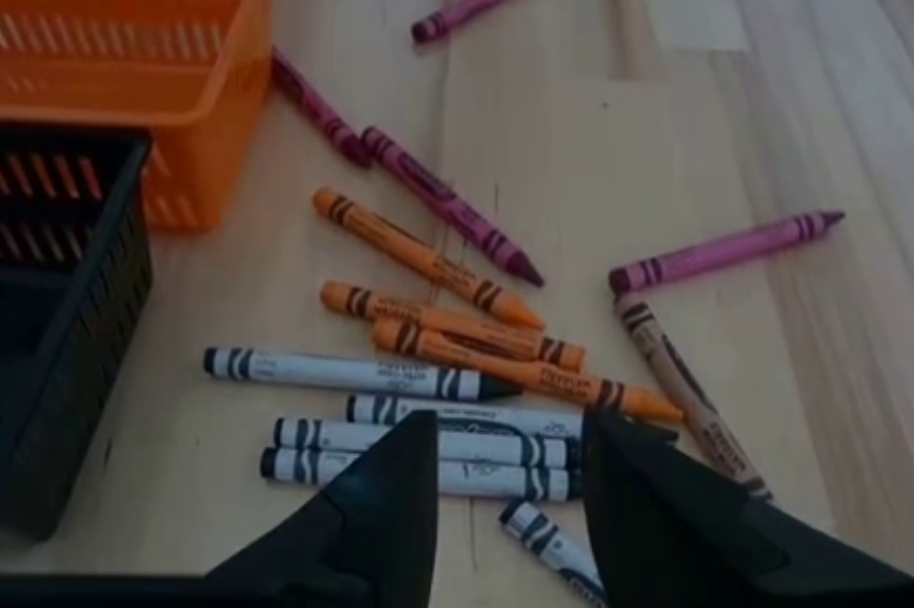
To reach the orange tray at (59, 34), the white crayon at (306, 466) would have to move horizontally in the image, toward the left.
In terms of distance from the viewer, the orange tray at (59, 34) is, compared with the white crayon at (306, 466), farther.
The answer for where the white crayon at (306, 466) is vertically in the image relative to the orange tray at (59, 34) is down.
